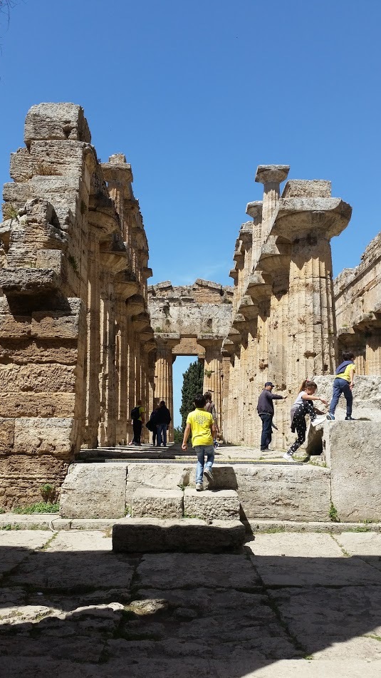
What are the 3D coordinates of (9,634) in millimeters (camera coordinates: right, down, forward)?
(-1096, 1787, 3715)

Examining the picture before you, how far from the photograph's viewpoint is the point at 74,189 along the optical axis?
11025mm

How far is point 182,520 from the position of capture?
6.39m

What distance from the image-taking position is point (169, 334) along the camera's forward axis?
32794 mm

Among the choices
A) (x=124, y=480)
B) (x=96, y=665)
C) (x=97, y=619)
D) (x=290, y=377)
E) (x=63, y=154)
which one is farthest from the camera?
(x=290, y=377)

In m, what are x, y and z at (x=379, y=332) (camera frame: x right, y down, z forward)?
(7.49, -0.26, 23.97)

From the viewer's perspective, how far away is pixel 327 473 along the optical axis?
7426 millimetres

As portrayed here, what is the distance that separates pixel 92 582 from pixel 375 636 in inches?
88.4

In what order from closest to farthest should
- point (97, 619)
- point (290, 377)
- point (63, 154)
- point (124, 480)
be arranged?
point (97, 619), point (124, 480), point (63, 154), point (290, 377)

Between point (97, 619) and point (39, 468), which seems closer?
point (97, 619)

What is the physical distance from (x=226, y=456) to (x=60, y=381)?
4.35 metres

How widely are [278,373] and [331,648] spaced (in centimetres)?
1339

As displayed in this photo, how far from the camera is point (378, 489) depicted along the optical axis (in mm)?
7360

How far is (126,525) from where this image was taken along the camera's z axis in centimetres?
608

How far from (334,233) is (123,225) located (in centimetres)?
910

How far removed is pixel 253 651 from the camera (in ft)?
11.5

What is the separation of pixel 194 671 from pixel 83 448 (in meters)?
9.27

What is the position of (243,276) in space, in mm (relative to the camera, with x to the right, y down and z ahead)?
(2299, -2699, 26015)

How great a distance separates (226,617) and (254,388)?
17.5 meters

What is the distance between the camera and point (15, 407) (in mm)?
8393

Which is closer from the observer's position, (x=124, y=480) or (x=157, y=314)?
(x=124, y=480)

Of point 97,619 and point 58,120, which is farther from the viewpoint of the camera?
point 58,120

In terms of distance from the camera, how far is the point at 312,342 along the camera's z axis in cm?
1441
